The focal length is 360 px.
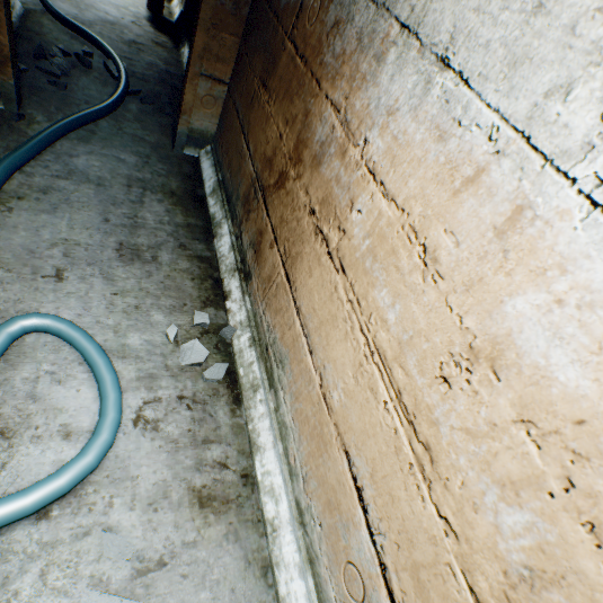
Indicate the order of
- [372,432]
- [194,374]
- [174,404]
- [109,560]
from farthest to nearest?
[194,374] > [174,404] > [109,560] > [372,432]

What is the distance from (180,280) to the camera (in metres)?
2.24

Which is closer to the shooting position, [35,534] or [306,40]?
[35,534]

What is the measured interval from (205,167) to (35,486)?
2553mm

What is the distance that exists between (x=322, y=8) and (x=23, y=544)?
242 centimetres

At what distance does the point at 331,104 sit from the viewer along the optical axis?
151cm

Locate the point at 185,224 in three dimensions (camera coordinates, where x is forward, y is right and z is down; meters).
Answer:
(2.58, -0.84, -0.55)

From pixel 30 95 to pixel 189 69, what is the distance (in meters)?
1.29

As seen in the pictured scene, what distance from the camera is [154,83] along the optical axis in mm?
3694

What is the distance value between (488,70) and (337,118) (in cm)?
65

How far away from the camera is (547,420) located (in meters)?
0.73

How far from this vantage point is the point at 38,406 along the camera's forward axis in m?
1.46

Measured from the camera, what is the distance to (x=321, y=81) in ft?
5.23

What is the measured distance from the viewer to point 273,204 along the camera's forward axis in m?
1.94

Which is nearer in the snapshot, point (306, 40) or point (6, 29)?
point (306, 40)

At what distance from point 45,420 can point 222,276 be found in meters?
1.27

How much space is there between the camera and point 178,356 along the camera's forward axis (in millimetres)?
1901

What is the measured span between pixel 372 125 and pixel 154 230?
1.68m

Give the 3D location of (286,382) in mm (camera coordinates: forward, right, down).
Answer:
(1669, -73, 383)

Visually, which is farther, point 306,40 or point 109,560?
point 306,40

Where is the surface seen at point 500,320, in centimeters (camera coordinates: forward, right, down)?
(83, 44, 4)

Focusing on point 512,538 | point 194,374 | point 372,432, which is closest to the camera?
point 512,538

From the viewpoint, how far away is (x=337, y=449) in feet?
4.26
